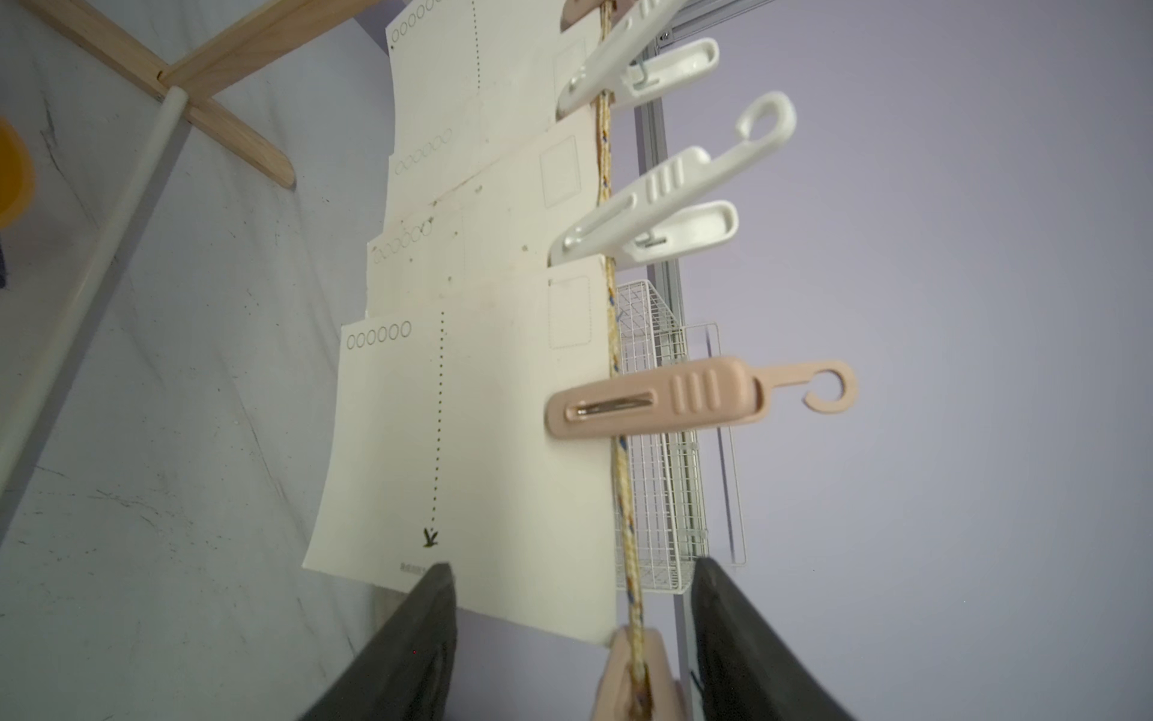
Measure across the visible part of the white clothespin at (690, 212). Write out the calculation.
Real size ~ 2.8 cm
Endpoints: (658, 165), (713, 246)
Apparent size = sqrt((713 - 658)**2 + (246 - 165)**2) = 98 px
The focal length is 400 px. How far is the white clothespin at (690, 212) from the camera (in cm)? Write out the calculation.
Depth = focal length * real size / apparent size = 400 * 2.8 / 98 = 11.4 cm
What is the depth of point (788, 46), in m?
0.588
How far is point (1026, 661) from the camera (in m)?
0.348
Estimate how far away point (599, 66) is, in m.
0.146
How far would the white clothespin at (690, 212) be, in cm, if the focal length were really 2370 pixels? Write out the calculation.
Depth = focal length * real size / apparent size = 2370 * 2.8 / 98 = 67.7 cm
